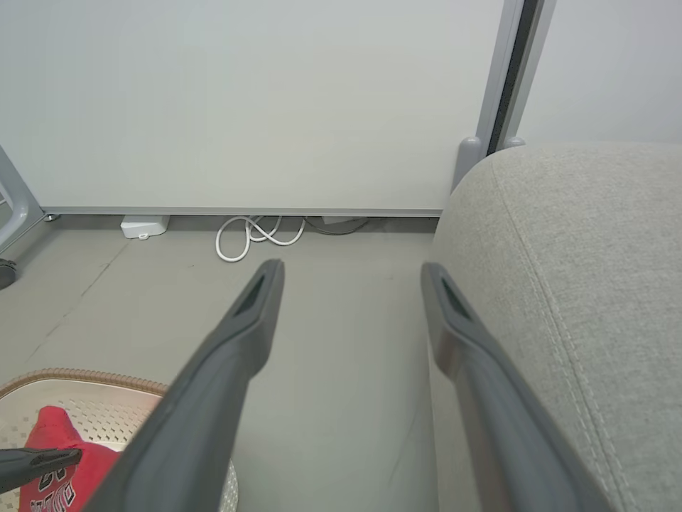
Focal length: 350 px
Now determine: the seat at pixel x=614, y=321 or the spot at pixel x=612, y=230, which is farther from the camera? The spot at pixel x=612, y=230 is farther.
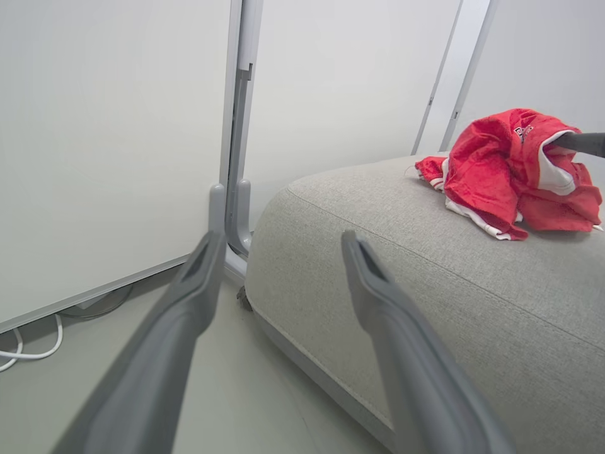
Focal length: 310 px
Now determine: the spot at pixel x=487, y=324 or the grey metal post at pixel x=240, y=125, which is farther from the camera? The grey metal post at pixel x=240, y=125 is farther.
